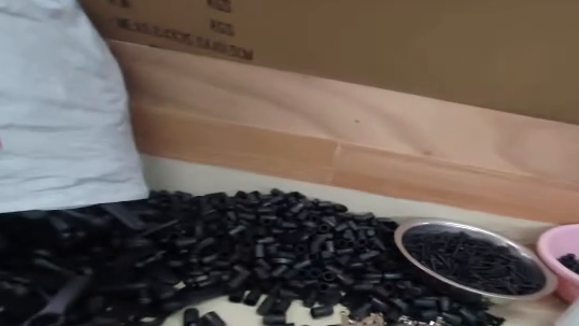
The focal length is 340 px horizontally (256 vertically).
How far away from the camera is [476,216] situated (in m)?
0.633

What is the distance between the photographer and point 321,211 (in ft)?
2.037

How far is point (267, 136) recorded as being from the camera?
0.675 m

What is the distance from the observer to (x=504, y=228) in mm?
625

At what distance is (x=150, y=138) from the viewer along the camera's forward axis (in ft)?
2.561

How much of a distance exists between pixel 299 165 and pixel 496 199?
0.406 meters

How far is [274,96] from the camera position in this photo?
2.118 feet

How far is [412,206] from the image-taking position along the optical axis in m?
0.658

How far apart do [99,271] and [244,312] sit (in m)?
0.196

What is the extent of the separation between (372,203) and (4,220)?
1.776 feet

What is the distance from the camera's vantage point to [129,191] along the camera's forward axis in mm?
554

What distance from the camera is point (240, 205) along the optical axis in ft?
2.123

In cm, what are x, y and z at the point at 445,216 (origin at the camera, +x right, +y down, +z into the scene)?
(32.8, 14.2, 65.1)

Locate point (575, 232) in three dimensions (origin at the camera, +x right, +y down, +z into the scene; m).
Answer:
(0.605, 0.183, 0.590)

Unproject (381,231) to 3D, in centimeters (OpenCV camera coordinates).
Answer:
(17.7, 17.2, 61.5)

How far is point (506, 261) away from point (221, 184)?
597 millimetres
